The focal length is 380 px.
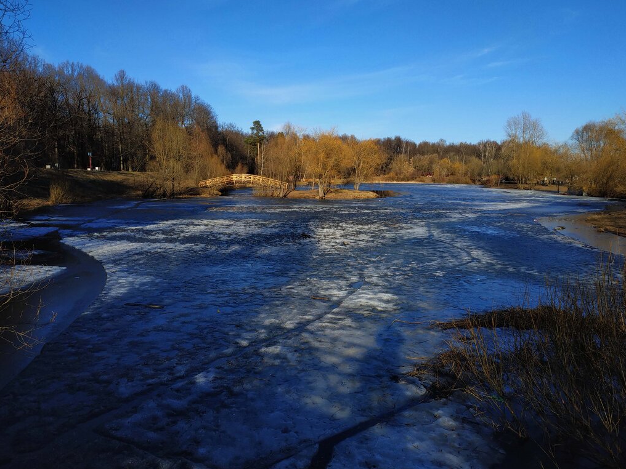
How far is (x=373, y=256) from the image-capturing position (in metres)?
11.7

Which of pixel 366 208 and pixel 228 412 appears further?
pixel 366 208

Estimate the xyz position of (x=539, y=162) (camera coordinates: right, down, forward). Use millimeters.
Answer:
(39734, -12698, 66558)

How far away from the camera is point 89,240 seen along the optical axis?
14.2m

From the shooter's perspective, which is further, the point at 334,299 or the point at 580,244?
the point at 580,244

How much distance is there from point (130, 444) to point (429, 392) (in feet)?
9.78

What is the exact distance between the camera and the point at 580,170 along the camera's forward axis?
4990 cm

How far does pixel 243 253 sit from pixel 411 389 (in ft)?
28.8

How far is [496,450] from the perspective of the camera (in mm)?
3248

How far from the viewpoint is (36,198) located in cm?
2749

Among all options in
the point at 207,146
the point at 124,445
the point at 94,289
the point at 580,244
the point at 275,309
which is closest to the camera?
the point at 124,445

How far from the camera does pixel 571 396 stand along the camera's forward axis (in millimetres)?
3163

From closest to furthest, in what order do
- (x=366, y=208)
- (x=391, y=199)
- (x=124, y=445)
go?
(x=124, y=445) → (x=366, y=208) → (x=391, y=199)

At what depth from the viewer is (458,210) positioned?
29.3 metres

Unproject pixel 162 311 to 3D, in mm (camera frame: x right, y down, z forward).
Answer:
(-2655, 1364, 6762)

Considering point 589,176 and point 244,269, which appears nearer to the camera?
point 244,269

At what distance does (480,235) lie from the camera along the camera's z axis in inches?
656

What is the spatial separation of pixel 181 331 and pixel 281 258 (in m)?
5.81

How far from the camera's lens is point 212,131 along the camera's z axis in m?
76.1

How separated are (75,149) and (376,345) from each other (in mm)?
57398

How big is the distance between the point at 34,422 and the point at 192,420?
59.8 inches

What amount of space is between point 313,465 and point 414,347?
2.60 metres

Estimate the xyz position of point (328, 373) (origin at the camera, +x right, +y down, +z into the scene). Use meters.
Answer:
(0.19, 1.69, 4.61)
